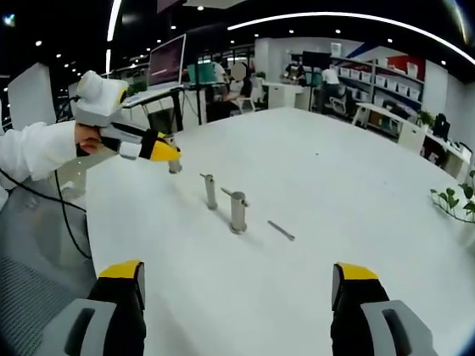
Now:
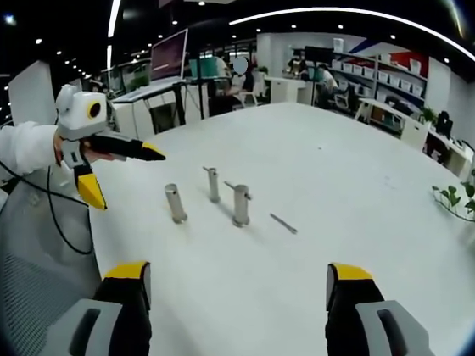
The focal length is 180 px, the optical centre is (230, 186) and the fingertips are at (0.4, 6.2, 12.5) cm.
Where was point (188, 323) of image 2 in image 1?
[188, 326]
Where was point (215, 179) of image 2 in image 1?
[212, 185]
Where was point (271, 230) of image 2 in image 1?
[269, 237]
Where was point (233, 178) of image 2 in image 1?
[230, 185]
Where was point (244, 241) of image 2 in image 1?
[241, 247]
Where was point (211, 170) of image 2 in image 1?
[208, 177]
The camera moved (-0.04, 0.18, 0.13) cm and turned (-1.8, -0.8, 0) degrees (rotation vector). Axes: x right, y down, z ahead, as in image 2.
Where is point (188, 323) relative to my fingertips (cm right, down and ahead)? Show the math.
In image 1: (188, 326)
Lens distortion: too large to triangulate
Estimated depth: about 15.3 cm
Right of the camera: about -4.6 cm
Down from the camera: about 15.3 cm
From the fingertips = (right, down, depth) - fingertips = (-4.6, 15.3, 15.3) - (0.4, 6.2, 12.5) = (-5.0, 9.1, 2.8) cm
If I closed now, would that point be between the fingertips? no
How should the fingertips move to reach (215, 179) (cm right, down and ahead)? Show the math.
In image 1: (212, 185)
Lens distortion: small
Without the rotation = (212, 185) rotated by (1.8, 0.8, 0) degrees = (215, 179)
Parallax in x = 215 - 215 = 0 px, too small to triangulate
Estimated depth: about 28.7 cm
Right of the camera = (x - centre x) * depth / focal length = (215 - 230) * 28.7 / 180 = -2.4 cm
Down from the camera = (y - centre y) * depth / focal length = (179 - 186) * 28.7 / 180 = -1.1 cm
From the fingertips = (right, down, depth) - fingertips = (-2.4, -1.1, 28.7) - (0.4, 6.2, 12.5) = (-2.8, -7.3, 16.2) cm
If I closed now, would that point be between the fingertips? no
